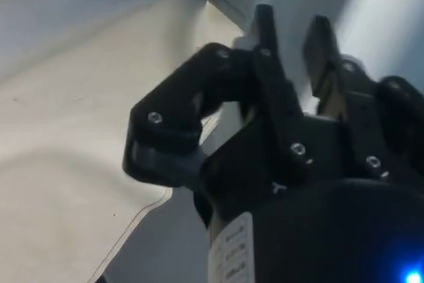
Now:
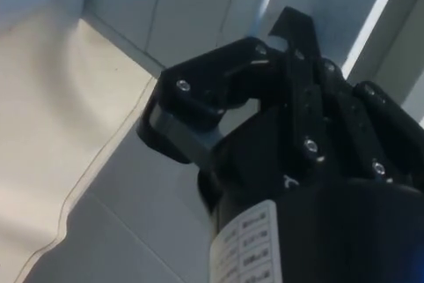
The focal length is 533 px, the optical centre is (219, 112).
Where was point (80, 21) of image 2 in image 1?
[207, 2]
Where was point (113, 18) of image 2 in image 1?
[236, 0]
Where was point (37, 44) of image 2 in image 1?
[169, 20]
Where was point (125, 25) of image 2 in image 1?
[247, 6]
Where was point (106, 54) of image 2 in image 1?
[223, 32]
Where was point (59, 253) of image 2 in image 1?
[150, 218]
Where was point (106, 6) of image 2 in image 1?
out of view
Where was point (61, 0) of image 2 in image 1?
out of view
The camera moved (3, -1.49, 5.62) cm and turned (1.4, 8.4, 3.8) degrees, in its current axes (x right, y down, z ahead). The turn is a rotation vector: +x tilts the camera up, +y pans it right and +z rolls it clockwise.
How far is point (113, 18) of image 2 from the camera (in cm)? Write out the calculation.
Match in image 1: (236, 0)
Lens distortion: small
With the camera's turn undone = (236, 0) rotated by (-1.4, -8.4, -3.8) degrees = (151, 15)
Disparity in x = 151 - 113 = 38 px
Pixels from centre = 151 - 219 = -68 px
Depth = (focal length · move right - pixels from centre · move ahead) / disparity = (533 · 3 - (-68) · 5.62) / 38 = (1599 - (-382.16)) / 38 = 1981.16 / 38 = 52.1 cm
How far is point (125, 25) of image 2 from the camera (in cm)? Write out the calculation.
Match in image 1: (247, 6)
Lens distortion: small
With the camera's turn undone = (247, 6) rotated by (-1.4, -8.4, -3.8) degrees = (162, 20)
Disparity in x = 162 - 125 = 37 px
Pixels from centre = 162 - 219 = -57 px
Depth = (focal length · move right - pixels from centre · move ahead) / disparity = (533 · 3 - (-57) · 5.62) / 37 = (1599 - (-320.34)) / 37 = 1919.34 / 37 = 51.9 cm
